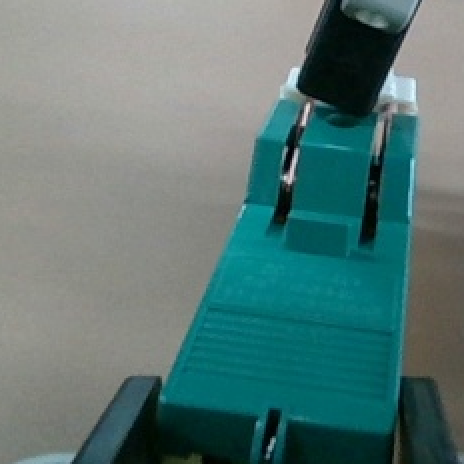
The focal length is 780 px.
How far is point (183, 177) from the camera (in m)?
0.276
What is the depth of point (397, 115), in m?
0.213
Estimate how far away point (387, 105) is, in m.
0.219
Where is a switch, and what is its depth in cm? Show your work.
Pixel: (301, 333)
Edges: (206, 292), (407, 310)
Size in the image = sqrt((407 - 206)**2 + (310 - 292)**2) = 202 px
Physical size ~ 4.3 cm
Depth = focal length * physical size / size in the image = 780 * 4.3 / 202 = 16.6 cm
